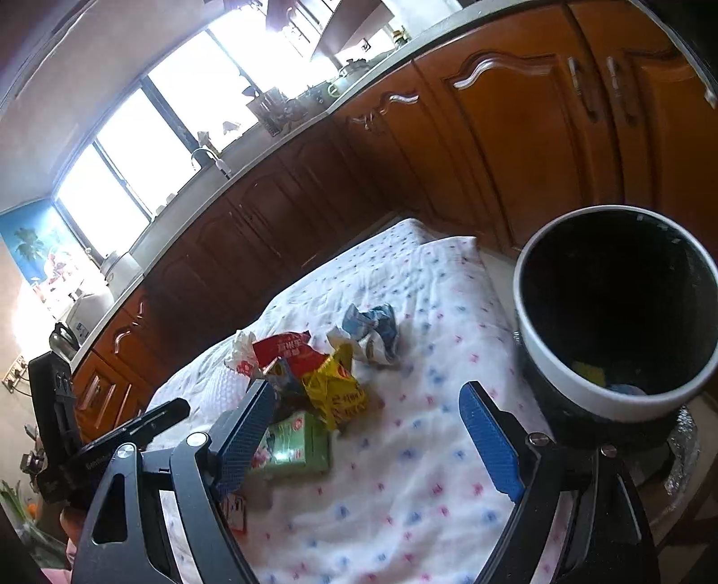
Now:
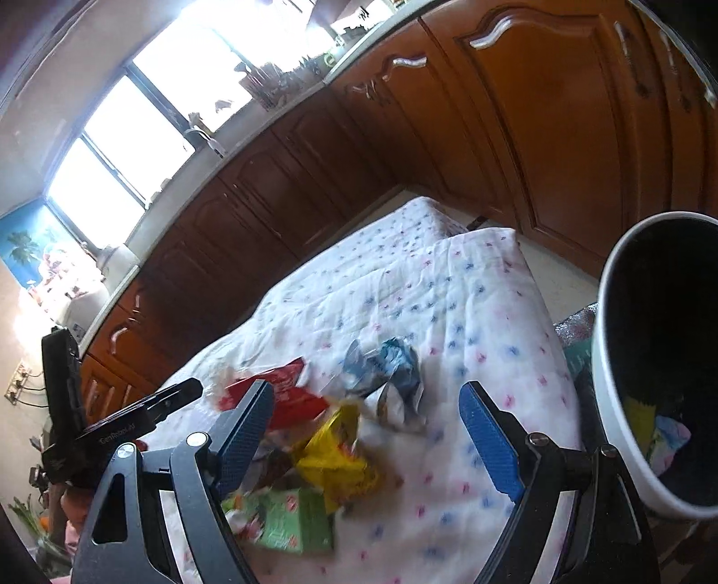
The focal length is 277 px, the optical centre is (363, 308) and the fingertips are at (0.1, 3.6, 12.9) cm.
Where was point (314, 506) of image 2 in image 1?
[316, 428]
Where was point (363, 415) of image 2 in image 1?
[355, 357]
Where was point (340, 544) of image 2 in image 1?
[335, 462]
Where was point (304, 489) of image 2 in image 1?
[308, 414]
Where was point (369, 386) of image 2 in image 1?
[361, 336]
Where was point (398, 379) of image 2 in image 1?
[381, 329]
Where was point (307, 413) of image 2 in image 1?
[312, 366]
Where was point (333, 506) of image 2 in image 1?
[331, 425]
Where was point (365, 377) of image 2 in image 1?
[357, 330]
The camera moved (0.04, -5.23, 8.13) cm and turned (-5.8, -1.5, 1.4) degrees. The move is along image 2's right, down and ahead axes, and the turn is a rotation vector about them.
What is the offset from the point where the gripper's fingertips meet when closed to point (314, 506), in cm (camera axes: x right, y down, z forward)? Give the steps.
In image 1: (316, 428)
Lens distortion: too large to triangulate
Depth by eye ≈ 14.8 cm
Right of the camera ≈ -3.3 cm
Down from the camera ≈ 13.2 cm
From the fingertips = (right, down, depth) − fingertips = (-3.3, 13.2, 14.8) − (0.1, 3.6, 12.9) = (-3.4, 9.6, 1.9) cm
Between the fingers? no
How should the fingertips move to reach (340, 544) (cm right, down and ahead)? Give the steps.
In image 1: (335, 462)
Lens distortion: too large to triangulate
Depth by eye ≈ 13.7 cm
Right of the camera ≈ -1.6 cm
Down from the camera ≈ 16.1 cm
From the fingertips = (right, down, depth) − fingertips = (-1.6, 16.1, 13.7) − (0.1, 3.6, 12.9) = (-1.7, 12.5, 0.8) cm
Between the fingers? no
